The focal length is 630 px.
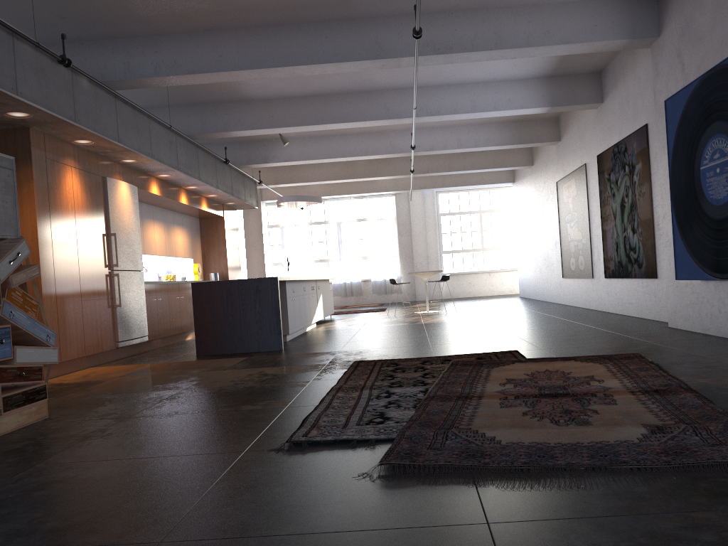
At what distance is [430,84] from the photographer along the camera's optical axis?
1036 cm

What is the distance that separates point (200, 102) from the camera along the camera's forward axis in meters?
10.5

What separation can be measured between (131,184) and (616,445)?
8110mm

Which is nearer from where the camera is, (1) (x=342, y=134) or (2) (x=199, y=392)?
(2) (x=199, y=392)

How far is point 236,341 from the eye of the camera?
8.23 metres

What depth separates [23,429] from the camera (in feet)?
13.8

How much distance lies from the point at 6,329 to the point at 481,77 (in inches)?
317

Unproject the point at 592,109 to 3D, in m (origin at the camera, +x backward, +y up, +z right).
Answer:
(-10.93, 3.07, 3.50)

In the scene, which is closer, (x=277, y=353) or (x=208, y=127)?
(x=277, y=353)

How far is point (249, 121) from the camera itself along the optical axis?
10508mm

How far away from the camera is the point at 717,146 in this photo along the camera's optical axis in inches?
246

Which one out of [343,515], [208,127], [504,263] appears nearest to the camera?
[343,515]

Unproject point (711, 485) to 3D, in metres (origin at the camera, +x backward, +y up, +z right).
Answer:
(-2.28, -0.72, 1.16)

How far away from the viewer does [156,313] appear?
9728 mm

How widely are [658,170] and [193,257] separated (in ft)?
30.5

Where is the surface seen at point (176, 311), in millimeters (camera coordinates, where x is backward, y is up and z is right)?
(-10592, -408, -3602)

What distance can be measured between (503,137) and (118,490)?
11.9 metres

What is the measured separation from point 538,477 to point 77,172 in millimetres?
7115

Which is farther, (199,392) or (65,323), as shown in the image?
(65,323)

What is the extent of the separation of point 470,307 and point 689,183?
8661 millimetres

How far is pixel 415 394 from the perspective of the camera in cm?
432

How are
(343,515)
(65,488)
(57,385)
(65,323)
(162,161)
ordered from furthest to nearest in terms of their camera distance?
(162,161) > (65,323) > (57,385) > (65,488) > (343,515)

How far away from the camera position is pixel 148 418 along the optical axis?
4266 mm
